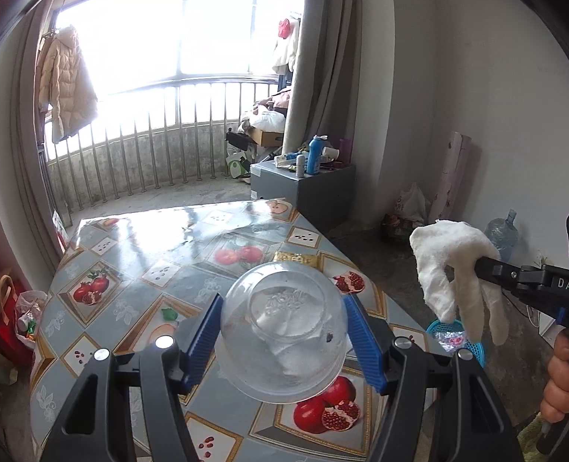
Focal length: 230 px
Seen from the camera, the surface at column 99, row 163 lies at a depth of 1.6 m.
From where the picture was taken, the surface at column 368, row 135 is about 1.3 m away.
The depth of the surface at column 131, row 294 is 0.3 m.
